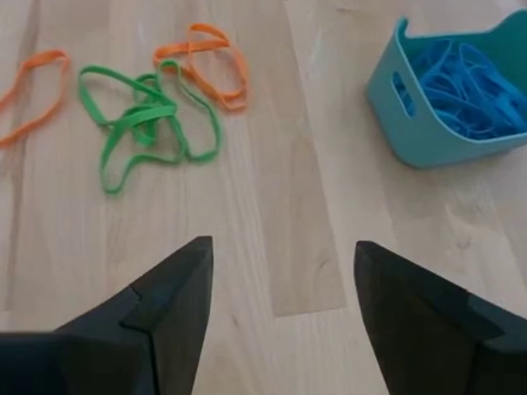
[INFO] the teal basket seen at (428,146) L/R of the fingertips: right
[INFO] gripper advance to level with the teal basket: 156 millimetres
